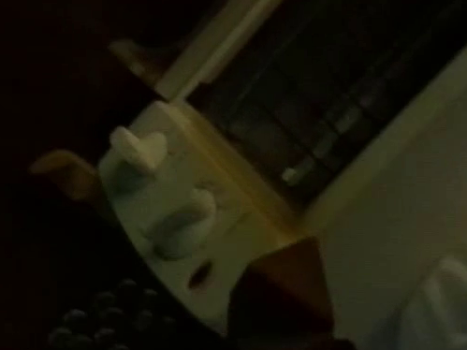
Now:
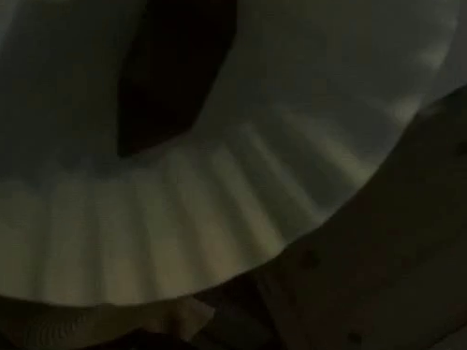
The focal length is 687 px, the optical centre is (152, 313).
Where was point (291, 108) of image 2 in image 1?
out of view
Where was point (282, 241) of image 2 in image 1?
out of view
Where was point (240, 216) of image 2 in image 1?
out of view
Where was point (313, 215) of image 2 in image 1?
out of view
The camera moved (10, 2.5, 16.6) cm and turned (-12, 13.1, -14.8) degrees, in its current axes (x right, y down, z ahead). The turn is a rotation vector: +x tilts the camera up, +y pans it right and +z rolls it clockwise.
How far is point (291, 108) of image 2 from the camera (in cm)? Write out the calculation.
Match in image 1: out of view, so can't triangulate
Depth ≈ 22.0 cm
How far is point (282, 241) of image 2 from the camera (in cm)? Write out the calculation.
Match in image 1: out of view, so can't triangulate
Depth ≈ 24.6 cm
